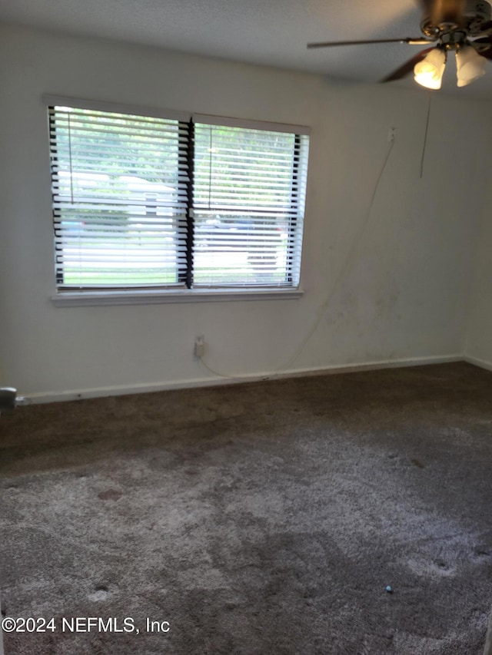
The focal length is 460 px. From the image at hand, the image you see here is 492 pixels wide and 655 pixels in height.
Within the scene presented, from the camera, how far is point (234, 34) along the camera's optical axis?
266 centimetres

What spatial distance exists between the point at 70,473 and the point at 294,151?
2.66m

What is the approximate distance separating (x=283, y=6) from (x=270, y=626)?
8.76 ft

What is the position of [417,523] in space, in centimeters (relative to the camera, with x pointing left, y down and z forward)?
(-78, 89, 210)

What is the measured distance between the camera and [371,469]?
253cm

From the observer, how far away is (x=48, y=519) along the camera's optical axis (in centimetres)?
200

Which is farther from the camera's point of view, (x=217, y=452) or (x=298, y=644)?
(x=217, y=452)

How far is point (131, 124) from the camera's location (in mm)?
2988

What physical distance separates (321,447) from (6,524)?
1.67 m

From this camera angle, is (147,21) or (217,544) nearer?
(217,544)

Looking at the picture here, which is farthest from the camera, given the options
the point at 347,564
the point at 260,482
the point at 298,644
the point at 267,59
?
the point at 267,59

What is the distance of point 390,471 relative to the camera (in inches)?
99.6

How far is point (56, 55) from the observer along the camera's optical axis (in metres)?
2.77

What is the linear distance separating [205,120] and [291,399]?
204 cm

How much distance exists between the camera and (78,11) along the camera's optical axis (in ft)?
7.93

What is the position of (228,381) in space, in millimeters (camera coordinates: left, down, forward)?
(137, 426, 3662)

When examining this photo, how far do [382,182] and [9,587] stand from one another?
3590 mm

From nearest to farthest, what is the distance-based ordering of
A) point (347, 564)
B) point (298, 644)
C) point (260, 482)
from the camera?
point (298, 644), point (347, 564), point (260, 482)

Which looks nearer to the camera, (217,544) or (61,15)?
(217,544)

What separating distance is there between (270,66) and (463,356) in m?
3.19

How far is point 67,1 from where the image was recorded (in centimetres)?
230

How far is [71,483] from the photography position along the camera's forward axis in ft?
7.46

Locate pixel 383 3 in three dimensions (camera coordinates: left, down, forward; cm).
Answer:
(-65, -154, 219)
